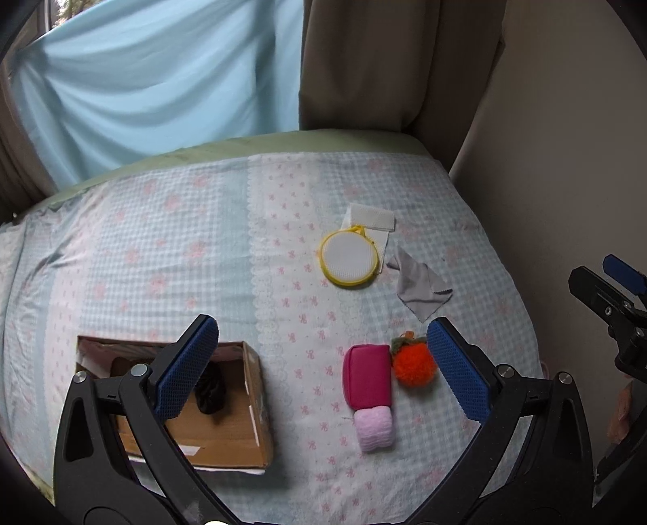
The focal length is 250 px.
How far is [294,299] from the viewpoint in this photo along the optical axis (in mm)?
418

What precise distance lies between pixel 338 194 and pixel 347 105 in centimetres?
32.1

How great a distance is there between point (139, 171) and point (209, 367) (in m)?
0.598

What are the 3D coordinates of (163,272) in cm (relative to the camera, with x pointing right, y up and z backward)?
(-31.9, -5.1, -41.8)

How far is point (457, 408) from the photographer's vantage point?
312 millimetres

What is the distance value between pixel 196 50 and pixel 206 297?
770 mm

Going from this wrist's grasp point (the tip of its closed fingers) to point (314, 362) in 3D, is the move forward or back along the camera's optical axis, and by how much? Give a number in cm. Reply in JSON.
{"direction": "forward", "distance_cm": 23.2}

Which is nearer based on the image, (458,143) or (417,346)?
(417,346)

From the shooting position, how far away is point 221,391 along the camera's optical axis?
0.296m

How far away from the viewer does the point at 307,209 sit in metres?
0.520

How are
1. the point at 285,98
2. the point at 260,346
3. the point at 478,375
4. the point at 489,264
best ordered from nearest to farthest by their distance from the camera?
1. the point at 478,375
2. the point at 260,346
3. the point at 489,264
4. the point at 285,98

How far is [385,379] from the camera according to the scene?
316 millimetres

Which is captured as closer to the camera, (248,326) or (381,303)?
(248,326)

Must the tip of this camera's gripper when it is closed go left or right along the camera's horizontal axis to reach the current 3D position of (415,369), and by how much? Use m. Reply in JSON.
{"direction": "right", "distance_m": 0.131}

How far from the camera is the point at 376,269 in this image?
0.455m

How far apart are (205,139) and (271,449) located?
39.47 inches

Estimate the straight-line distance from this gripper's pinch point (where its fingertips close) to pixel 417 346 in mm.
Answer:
270

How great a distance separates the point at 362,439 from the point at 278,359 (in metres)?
0.181

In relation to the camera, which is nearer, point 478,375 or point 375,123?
point 478,375

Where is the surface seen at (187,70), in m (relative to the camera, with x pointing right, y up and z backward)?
(-0.460, 0.593, -0.585)

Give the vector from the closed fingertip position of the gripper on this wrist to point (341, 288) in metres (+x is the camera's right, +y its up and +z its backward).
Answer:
(0.032, -0.039, -0.303)

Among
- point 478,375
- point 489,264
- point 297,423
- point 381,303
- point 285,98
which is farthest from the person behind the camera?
point 285,98

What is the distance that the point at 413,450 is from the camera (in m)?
0.278

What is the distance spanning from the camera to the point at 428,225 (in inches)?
20.50

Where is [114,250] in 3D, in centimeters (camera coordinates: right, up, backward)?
(-49.0, -0.8, -43.0)

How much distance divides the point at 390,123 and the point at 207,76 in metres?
0.641

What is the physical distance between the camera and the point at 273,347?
37.2 centimetres
